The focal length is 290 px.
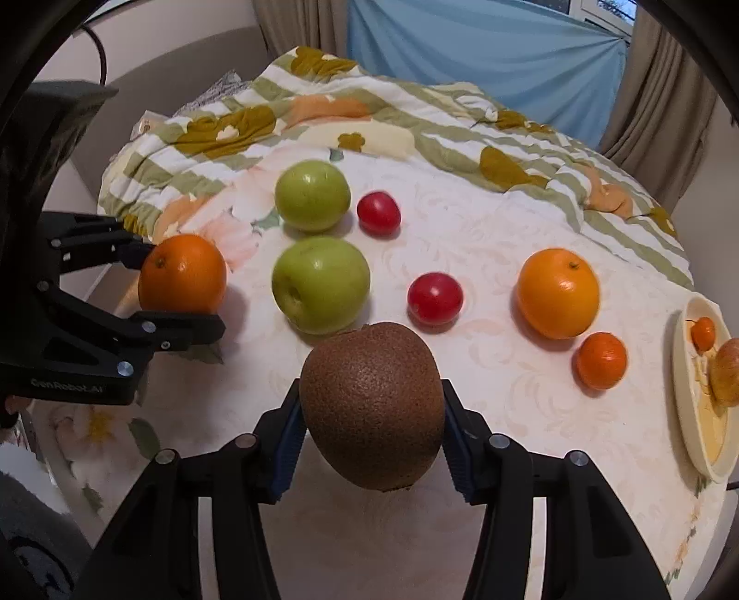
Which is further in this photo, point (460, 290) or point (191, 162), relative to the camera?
point (191, 162)

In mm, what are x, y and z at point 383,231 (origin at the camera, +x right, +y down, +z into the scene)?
(9, -60, 196)

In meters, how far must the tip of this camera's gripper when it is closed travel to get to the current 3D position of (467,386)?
0.056

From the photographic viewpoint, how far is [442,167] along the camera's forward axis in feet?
1.838

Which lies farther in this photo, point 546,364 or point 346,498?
point 546,364

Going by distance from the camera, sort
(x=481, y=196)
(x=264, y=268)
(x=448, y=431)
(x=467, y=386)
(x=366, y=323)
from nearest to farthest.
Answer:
(x=448, y=431) < (x=467, y=386) < (x=366, y=323) < (x=264, y=268) < (x=481, y=196)

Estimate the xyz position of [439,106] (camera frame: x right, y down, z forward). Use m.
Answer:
(0.202, -0.617, 0.651)

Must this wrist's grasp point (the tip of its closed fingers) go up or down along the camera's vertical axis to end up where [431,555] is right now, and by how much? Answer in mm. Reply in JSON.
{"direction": "down", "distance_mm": 85}

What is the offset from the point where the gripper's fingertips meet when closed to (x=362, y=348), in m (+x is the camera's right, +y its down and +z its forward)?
(-0.004, -0.025, -0.032)

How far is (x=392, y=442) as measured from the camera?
85 millimetres

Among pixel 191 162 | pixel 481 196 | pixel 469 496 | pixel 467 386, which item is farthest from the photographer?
pixel 191 162

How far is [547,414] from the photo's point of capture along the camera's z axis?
0.449 ft

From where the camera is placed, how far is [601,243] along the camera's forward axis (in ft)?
1.566

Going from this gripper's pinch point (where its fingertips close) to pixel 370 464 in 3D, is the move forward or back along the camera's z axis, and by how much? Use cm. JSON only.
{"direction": "back", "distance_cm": 4.3}

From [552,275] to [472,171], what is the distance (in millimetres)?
522

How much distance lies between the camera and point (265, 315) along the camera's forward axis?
172mm

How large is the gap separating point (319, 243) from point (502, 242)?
0.147 meters

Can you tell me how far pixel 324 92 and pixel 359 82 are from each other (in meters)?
0.112

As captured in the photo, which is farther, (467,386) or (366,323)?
(366,323)

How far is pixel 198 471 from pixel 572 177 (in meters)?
0.784

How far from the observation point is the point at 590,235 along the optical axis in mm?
488

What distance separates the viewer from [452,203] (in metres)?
0.224

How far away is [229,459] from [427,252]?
17.6cm

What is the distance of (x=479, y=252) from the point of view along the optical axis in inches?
7.73

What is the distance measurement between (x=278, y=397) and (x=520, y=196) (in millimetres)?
520

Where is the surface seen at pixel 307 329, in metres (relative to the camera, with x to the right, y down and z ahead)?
(-0.033, 0.007, 0.148)

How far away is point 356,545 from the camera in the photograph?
107 mm
